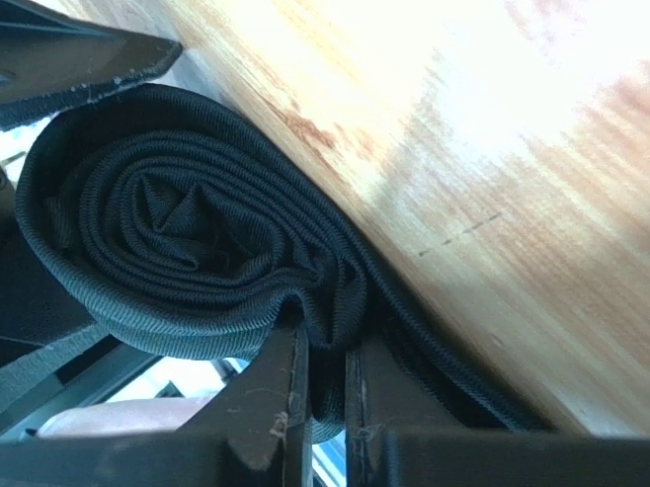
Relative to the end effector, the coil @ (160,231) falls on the left.
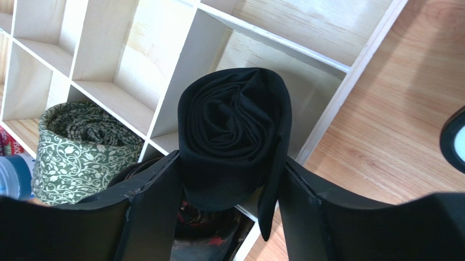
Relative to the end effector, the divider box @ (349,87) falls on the right.
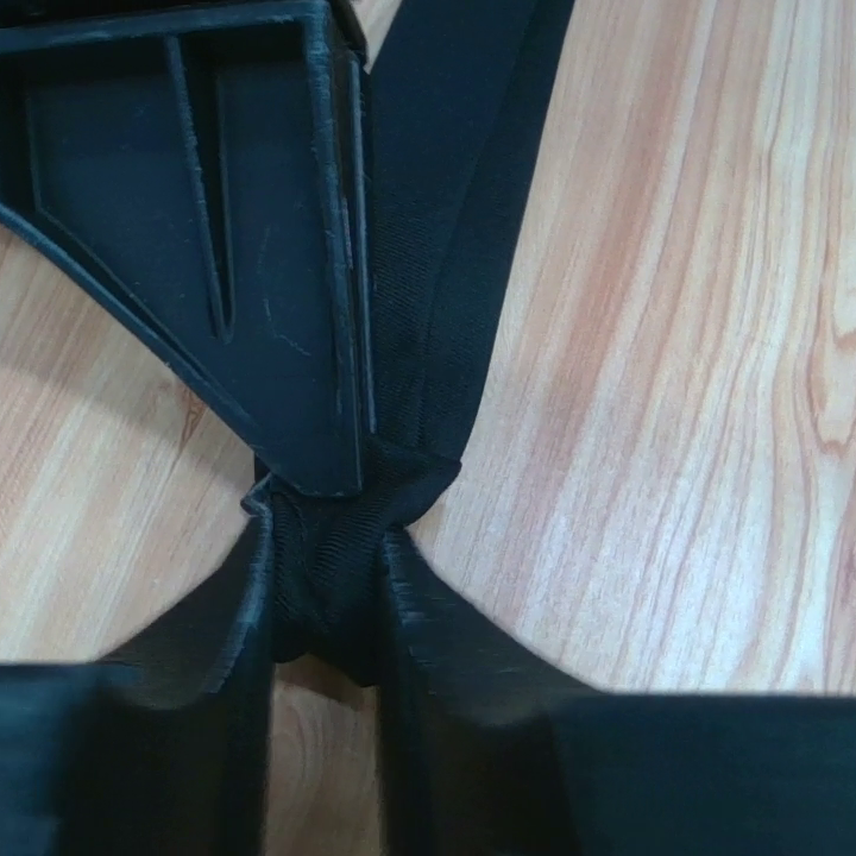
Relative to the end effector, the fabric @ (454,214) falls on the right.
